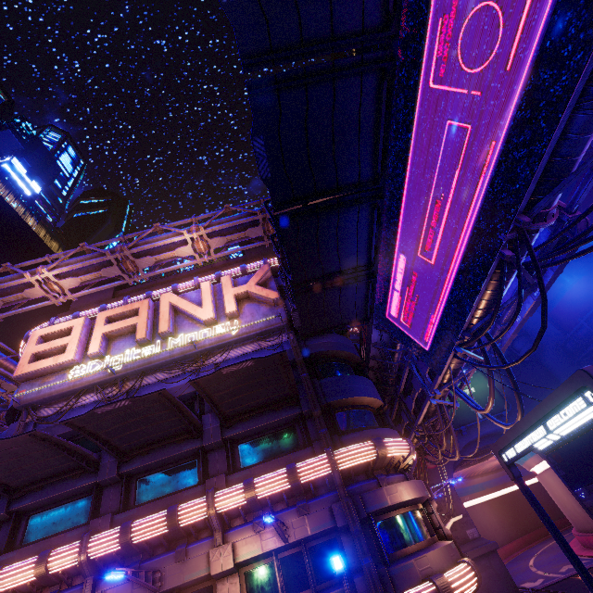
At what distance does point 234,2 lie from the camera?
275 inches

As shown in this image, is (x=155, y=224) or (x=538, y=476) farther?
(x=538, y=476)

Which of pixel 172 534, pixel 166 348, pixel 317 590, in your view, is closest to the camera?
pixel 317 590

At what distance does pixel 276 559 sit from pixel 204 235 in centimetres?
1744

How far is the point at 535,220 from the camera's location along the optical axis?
802 cm

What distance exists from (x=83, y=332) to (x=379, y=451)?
59.4 ft

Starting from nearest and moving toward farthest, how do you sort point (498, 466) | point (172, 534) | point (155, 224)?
1. point (172, 534)
2. point (155, 224)
3. point (498, 466)

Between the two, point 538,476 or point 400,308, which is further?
point 538,476

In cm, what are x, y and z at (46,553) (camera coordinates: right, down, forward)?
(-963, 992, 1144)

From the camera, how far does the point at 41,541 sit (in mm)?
12516

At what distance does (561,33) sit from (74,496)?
22.5 metres

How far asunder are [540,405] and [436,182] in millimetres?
6485

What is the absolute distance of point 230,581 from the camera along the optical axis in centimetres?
1121

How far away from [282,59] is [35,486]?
2007cm

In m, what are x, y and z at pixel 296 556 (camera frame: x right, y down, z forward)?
(0.02, 10.22, 11.66)

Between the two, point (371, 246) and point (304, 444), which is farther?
point (304, 444)

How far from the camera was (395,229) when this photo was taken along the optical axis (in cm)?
1138

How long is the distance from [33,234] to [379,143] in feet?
285

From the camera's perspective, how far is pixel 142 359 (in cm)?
1689

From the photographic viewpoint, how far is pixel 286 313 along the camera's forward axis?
61.5ft

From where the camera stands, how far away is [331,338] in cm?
1803

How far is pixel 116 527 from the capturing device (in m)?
11.9

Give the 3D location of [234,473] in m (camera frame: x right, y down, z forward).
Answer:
(-2.84, 8.14, 13.67)
